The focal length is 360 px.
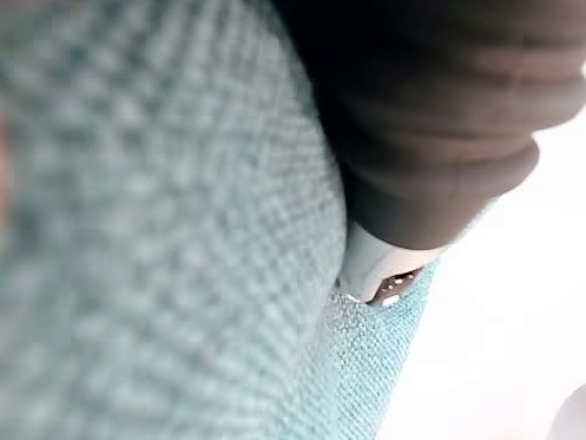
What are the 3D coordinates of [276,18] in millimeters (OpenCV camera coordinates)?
(-3, -38, 67)

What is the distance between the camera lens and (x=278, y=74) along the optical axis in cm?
6.8

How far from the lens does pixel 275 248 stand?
7.8cm

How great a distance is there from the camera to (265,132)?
0.07 m

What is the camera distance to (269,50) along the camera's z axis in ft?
0.22

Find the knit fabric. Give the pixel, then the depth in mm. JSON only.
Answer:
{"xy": [133, 317], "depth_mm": 54}

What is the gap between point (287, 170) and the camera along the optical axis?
73 mm

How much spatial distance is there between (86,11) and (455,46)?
51mm

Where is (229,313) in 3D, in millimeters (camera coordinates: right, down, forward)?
(-13, 19, 75)

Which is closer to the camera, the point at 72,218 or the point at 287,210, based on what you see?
the point at 72,218

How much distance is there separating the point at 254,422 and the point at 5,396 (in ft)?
0.13

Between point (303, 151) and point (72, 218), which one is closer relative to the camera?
point (72, 218)

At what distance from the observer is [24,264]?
0.05 meters

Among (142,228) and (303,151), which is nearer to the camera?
(142,228)

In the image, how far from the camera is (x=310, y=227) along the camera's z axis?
0.08 meters

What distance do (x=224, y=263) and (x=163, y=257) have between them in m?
0.02

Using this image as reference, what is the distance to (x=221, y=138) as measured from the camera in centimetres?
6.2

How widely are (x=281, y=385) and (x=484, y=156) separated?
0.206ft
